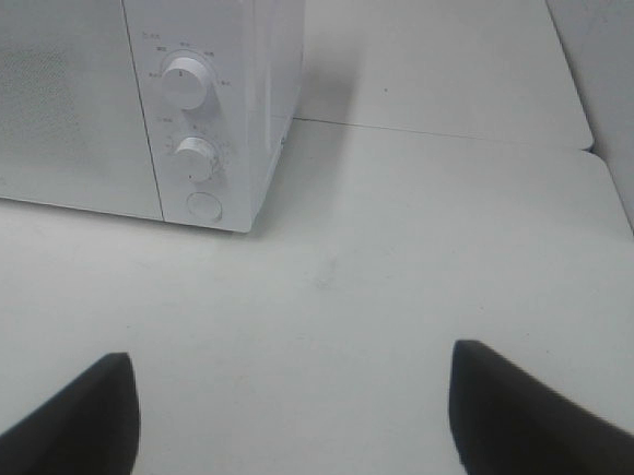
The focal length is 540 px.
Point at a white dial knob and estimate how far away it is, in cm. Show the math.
Location: (188, 81)
Opposite edges: (173, 103), (200, 62)
Apparent size = sqrt((200 - 173)**2 + (103 - 62)**2) = 49 px
Actual size ~ 4.1 cm
Distance from the camera = focal length * actual size / apparent size = 540 * 4.1 / 49 = 45.2 cm
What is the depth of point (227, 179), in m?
0.508
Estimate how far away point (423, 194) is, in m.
0.637
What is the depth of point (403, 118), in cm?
74.7
